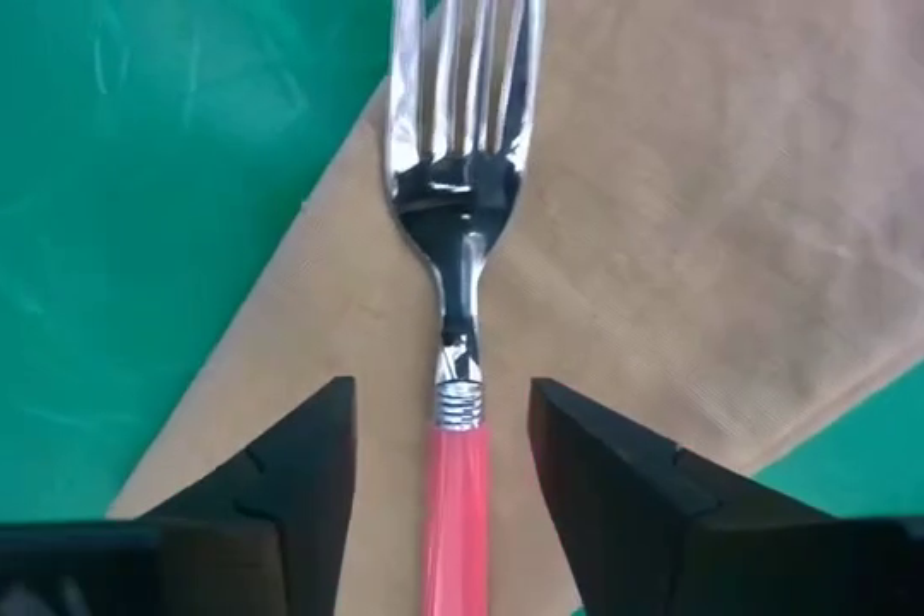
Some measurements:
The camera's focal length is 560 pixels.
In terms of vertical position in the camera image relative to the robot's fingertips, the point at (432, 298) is further up.
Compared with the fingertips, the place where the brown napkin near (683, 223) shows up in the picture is higher.
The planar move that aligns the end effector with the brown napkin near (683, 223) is 4.5 cm right and 3.3 cm up.
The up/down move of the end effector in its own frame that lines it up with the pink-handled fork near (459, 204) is 3.7 cm up.
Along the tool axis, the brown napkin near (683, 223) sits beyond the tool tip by 1.4 cm.
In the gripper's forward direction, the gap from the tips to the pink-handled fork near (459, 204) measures 1.2 cm.
